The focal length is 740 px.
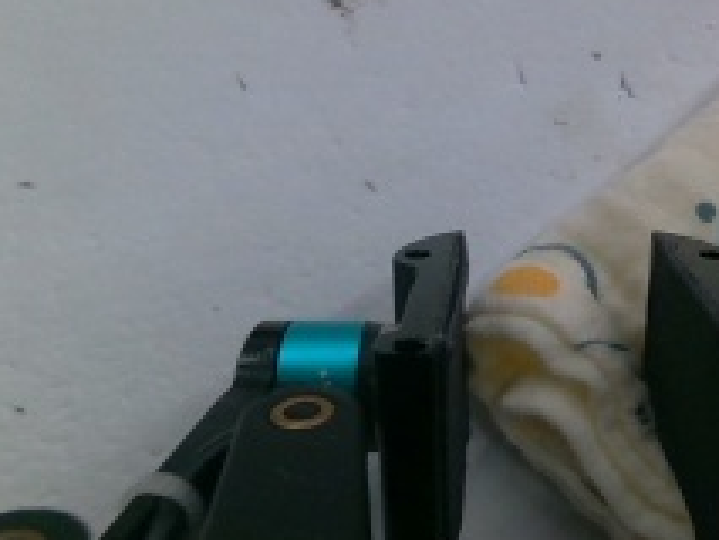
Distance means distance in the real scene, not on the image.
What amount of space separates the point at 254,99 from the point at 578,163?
6.0 centimetres

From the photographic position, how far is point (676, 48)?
0.141 m

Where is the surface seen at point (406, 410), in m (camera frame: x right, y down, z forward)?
(0.005, 0.014, 0.071)

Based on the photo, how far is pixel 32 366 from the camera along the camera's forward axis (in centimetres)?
11.4

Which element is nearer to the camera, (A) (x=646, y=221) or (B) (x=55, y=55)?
(A) (x=646, y=221)

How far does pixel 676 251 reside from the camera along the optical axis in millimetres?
84

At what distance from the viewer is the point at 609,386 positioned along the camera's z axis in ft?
0.282

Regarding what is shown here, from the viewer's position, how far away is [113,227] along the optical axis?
0.125 metres

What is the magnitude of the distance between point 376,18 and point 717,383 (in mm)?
103

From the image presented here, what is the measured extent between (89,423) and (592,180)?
0.088m

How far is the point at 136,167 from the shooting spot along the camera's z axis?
0.427ft

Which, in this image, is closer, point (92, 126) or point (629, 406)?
point (629, 406)

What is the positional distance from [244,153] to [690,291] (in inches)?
3.20

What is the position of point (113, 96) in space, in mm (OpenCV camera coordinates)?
(-42, -31, 137)

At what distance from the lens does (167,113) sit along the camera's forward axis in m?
0.135

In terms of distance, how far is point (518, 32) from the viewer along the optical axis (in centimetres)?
14.4

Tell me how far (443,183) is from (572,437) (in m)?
0.056

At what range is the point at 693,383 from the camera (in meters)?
0.074

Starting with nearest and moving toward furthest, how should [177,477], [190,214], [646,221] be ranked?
[177,477] → [646,221] → [190,214]

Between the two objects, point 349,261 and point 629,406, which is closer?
point 629,406

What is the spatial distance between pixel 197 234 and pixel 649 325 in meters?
0.073

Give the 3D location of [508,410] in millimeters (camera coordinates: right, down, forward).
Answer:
(18, 17, 88)

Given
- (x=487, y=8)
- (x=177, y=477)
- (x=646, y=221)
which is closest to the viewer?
(x=177, y=477)
